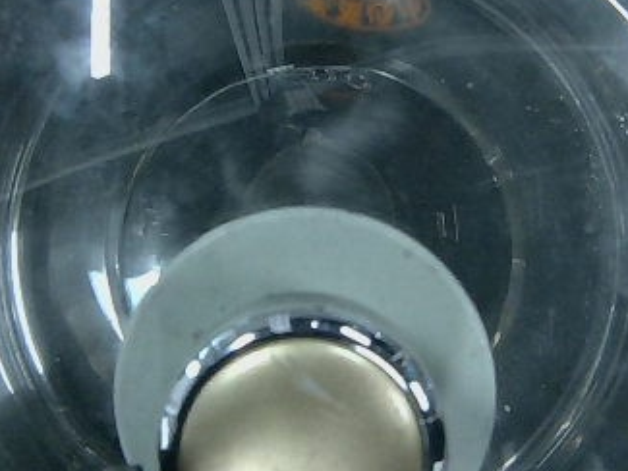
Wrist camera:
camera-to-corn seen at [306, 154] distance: not visible
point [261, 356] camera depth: 13.9 cm
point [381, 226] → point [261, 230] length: 2.1 cm
